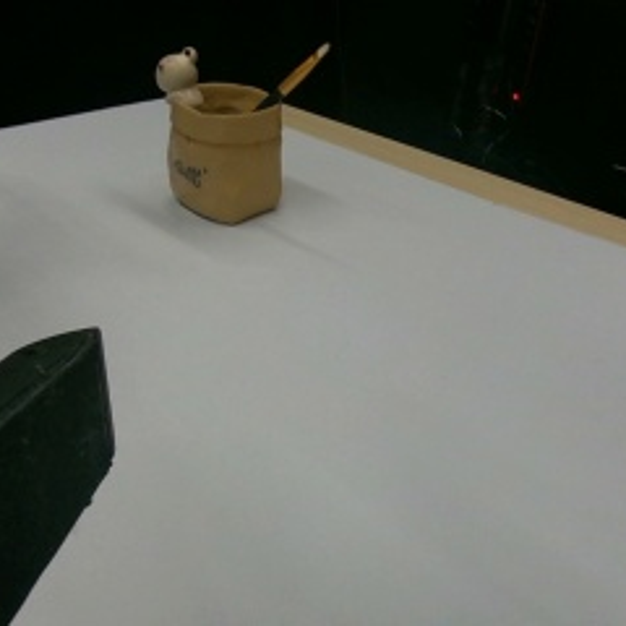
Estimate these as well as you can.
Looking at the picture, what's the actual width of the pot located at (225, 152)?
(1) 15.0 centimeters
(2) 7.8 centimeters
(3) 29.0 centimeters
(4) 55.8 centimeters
2
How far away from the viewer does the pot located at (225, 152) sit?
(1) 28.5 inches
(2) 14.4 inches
2
